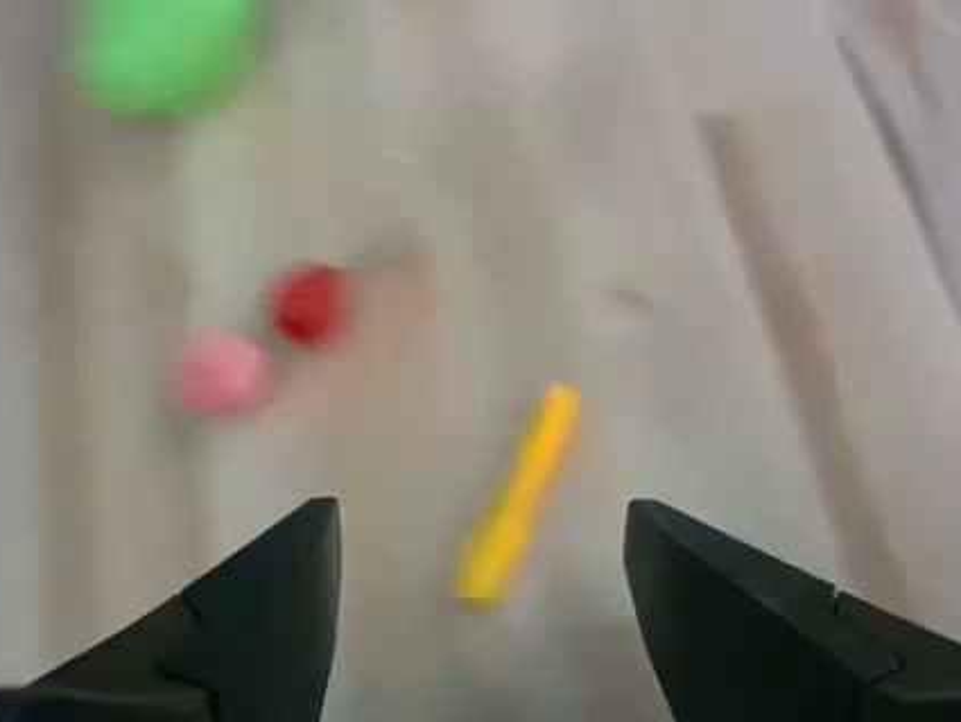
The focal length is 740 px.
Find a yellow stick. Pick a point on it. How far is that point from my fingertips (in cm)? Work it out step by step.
Where the fingertips would meet: at (501, 530), depth ≈ 10.9 cm
Yellow stick: at (518, 492), depth ≈ 20.2 cm
Ahead = object depth - fingertip depth = 20.2 - 10.9 = 9.3 cm
Right of the fingertips ≈ 1.4 cm
Down from the fingertips ≈ 0.5 cm
Straight-line distance = √(ahead² + right² + down²) = √(9.3² + 1.4² + 0.5²) = 9.4 cm
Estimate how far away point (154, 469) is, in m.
0.255
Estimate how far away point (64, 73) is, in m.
0.325
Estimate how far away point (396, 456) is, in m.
0.226
